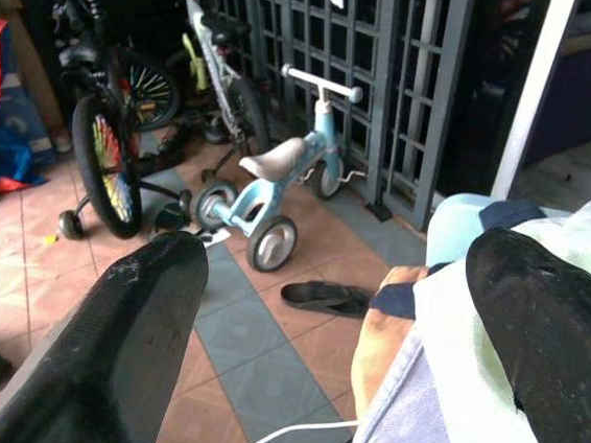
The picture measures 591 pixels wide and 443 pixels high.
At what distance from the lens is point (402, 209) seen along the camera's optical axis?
48.63 inches

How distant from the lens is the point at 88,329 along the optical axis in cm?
6.2

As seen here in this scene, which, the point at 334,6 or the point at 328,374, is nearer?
the point at 328,374

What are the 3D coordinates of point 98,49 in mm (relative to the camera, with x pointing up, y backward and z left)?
(475, -1198, 544)

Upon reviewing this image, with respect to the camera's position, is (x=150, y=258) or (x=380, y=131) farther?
(x=380, y=131)

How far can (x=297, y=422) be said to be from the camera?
0.838 metres

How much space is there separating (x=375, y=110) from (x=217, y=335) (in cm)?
72.5

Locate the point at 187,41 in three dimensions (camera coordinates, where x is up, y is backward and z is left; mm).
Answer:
(679, -1622, 406)

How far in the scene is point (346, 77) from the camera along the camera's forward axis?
1.256 metres

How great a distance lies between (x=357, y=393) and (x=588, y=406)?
21.7cm

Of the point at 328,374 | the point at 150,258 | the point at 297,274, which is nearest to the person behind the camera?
the point at 150,258

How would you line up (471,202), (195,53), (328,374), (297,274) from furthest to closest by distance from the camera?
(195,53) > (297,274) > (328,374) > (471,202)

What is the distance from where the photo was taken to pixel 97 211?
3.593ft

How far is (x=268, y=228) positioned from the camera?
3.567ft

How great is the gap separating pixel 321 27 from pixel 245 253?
74.6 cm

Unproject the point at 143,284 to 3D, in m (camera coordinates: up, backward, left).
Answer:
(-0.011, -0.071, 0.025)

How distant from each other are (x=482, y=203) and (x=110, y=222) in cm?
98.7

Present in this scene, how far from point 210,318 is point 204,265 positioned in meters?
0.990

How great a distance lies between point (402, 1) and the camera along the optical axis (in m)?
1.024

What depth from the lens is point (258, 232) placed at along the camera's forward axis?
1.079m

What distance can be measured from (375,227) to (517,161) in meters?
0.422

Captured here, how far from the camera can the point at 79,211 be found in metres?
1.302

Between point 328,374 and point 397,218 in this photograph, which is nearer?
point 328,374
